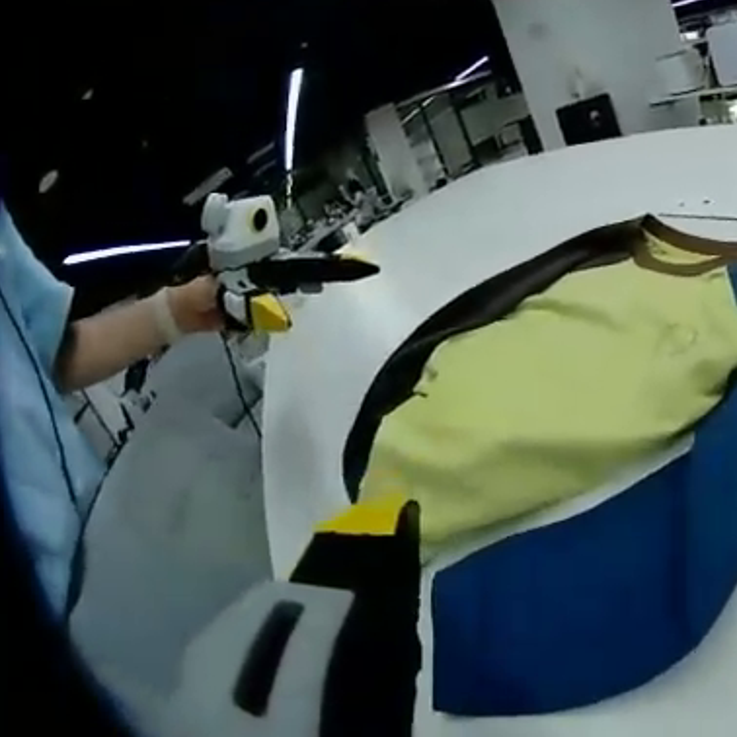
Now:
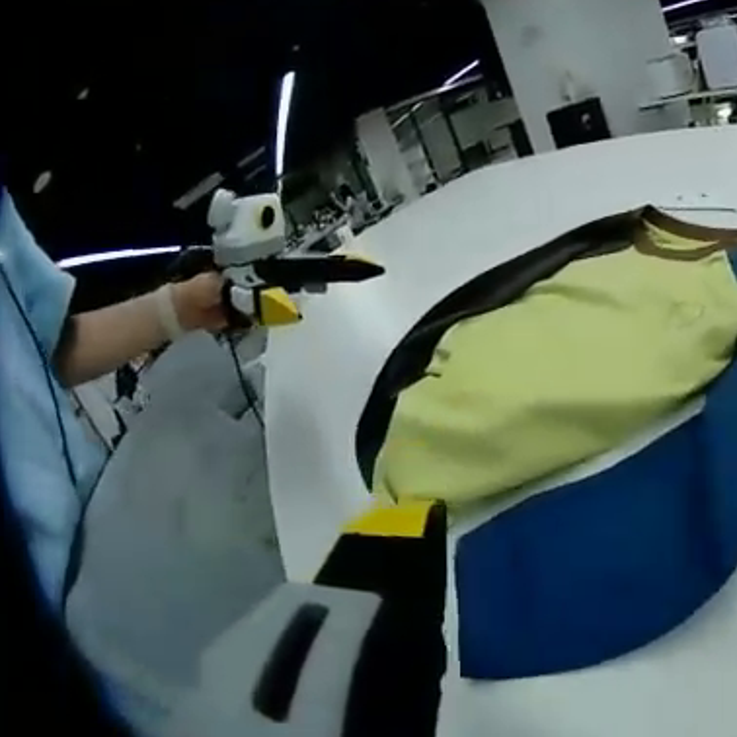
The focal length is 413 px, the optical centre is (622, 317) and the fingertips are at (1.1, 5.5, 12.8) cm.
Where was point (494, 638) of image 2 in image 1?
[471, 676]
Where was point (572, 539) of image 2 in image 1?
[549, 582]
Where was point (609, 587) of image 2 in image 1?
[586, 635]
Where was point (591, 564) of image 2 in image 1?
[569, 610]
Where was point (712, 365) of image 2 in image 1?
[703, 402]
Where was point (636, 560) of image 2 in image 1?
[615, 609]
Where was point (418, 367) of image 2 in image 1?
[406, 386]
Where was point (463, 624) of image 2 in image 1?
[438, 660]
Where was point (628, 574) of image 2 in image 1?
[606, 622]
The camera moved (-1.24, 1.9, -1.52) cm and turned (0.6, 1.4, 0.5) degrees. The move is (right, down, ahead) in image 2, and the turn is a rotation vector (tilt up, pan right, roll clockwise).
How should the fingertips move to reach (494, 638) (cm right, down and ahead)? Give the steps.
Same point in image 1: (471, 676)
Lens distortion: too large to triangulate
Depth: about 13.2 cm
Right of the camera: about -5.5 cm
Down from the camera: about 13.9 cm
Offset = (right, down, depth) - fingertips = (-5.5, 13.9, 13.2) - (1.1, 5.5, 12.8) = (-6.6, 8.4, 0.4) cm
Between the fingers? no
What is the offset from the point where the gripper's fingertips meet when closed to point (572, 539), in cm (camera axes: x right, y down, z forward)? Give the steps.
Same point in image 1: (549, 582)
Lens distortion: too large to triangulate
Depth: about 16.8 cm
Right of the camera: about -2.3 cm
Down from the camera: about 10.1 cm
Offset = (right, down, depth) - fingertips = (-2.3, 10.1, 16.8) - (1.1, 5.5, 12.8) = (-3.4, 4.6, 4.0) cm
Between the fingers? no
